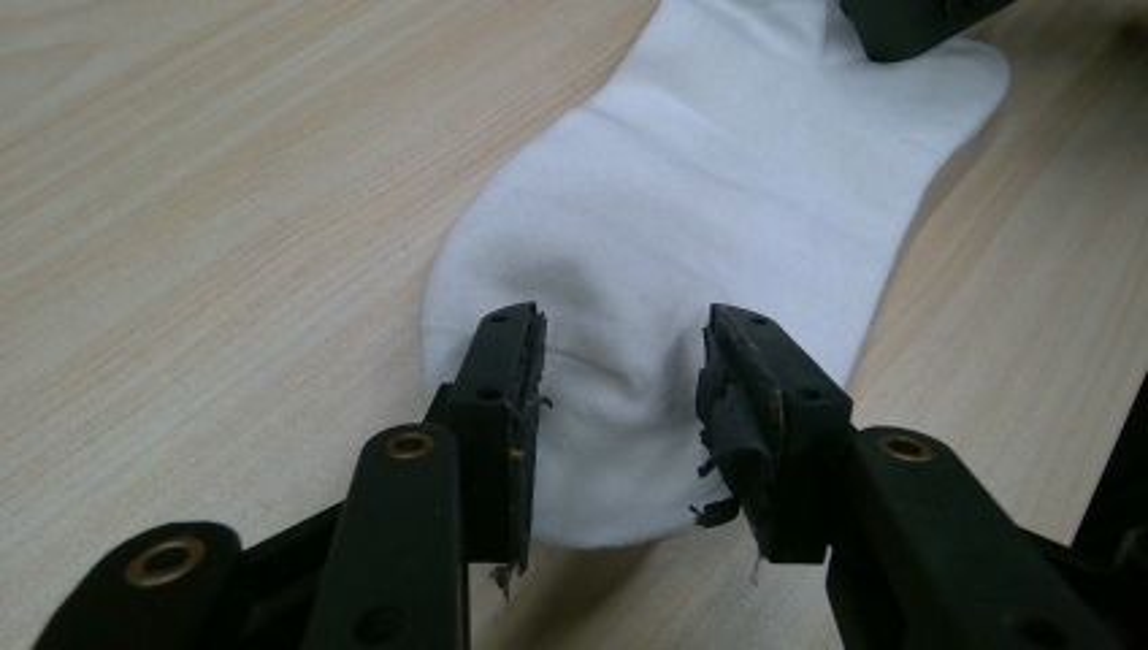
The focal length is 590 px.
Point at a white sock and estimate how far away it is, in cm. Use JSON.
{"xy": [724, 182], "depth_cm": 13.7}
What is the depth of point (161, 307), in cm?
11.4
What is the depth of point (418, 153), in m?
0.139
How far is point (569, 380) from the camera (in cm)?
9.7
